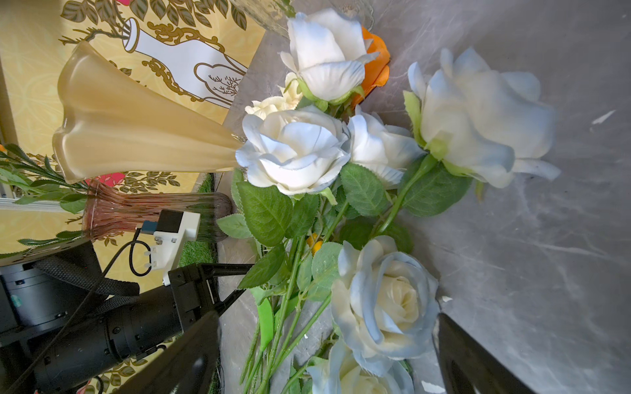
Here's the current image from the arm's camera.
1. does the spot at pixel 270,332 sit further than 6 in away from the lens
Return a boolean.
true
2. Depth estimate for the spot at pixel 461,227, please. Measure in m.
around 0.160 m
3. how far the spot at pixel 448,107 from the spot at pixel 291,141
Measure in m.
around 0.091 m
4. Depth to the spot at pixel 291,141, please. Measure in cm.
around 14.4 cm
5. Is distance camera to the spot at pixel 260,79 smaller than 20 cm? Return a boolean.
false
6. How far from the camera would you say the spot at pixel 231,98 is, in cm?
around 58.0 cm
